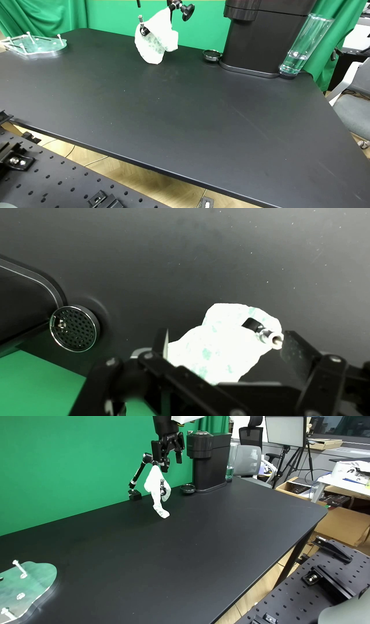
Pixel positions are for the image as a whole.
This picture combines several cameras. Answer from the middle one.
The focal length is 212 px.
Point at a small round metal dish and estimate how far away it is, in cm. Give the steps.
Position in the image: (74, 328)
Edge pixels: (51, 316), (97, 339)
Apparent span = √((97 − 51)² + (339 − 316)²) = 51 px
Physical span ≈ 9.3 cm
Distance = focal length × physical span ÷ apparent span = 212 × 9.3 ÷ 51 = 38.7 cm
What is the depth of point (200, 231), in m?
0.346
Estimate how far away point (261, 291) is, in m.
0.366
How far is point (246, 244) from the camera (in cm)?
34.4
